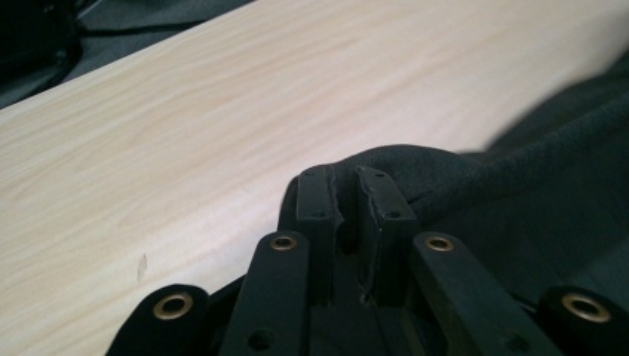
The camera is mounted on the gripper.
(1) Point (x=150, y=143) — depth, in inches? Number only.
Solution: 10.5
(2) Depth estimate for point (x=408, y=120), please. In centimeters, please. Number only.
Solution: 24.8
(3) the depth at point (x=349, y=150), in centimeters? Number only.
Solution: 24.2
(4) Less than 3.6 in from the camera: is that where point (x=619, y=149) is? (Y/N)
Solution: N.
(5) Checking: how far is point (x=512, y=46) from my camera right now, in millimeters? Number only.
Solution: 274
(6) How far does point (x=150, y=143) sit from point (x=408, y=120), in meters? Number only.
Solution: 0.210
